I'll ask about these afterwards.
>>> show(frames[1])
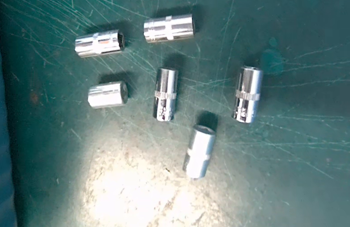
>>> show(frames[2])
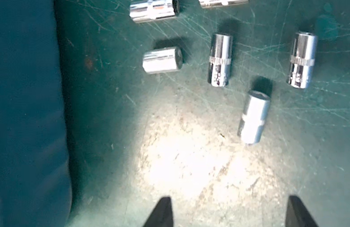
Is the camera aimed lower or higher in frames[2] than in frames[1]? Lower.
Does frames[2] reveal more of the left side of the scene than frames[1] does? Yes.
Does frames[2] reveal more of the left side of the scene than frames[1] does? Yes.
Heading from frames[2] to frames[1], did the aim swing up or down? Up.
